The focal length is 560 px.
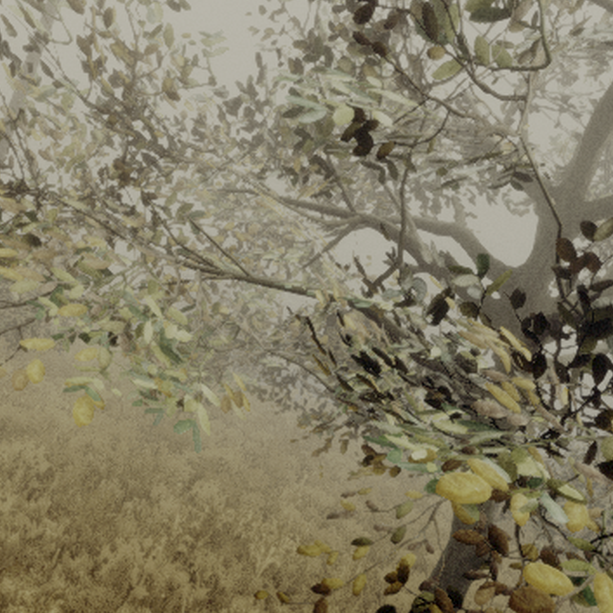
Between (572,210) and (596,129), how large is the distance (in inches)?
34.4

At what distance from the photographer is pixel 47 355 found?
35.1ft

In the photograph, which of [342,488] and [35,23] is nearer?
[35,23]

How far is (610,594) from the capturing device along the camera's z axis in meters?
1.84

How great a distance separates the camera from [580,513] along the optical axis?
2.06 metres

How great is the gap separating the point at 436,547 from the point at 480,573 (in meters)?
7.22

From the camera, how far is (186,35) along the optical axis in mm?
4408

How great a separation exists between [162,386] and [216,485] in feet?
16.0

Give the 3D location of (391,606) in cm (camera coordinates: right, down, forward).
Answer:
(36, 132, 244)

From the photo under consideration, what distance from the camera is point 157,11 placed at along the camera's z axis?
4825 millimetres

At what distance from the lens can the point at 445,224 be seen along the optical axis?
7607 mm

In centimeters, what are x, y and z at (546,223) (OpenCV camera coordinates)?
(271, -94, 656)

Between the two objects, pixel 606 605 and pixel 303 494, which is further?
pixel 303 494

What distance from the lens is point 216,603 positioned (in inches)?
221

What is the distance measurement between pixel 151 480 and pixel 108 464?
67cm

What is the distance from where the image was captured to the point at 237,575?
5.94 m

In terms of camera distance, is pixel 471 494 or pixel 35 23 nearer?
pixel 471 494

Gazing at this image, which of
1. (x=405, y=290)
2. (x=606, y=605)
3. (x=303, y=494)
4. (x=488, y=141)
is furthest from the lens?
(x=303, y=494)

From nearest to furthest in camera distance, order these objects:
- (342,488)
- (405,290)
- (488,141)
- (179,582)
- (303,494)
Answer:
1. (405,290)
2. (179,582)
3. (488,141)
4. (303,494)
5. (342,488)

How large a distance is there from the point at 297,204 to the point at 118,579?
14.5ft

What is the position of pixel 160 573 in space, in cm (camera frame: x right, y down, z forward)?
(-134, 245, 495)

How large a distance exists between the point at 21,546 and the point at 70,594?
41.3 inches

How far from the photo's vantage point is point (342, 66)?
4294mm
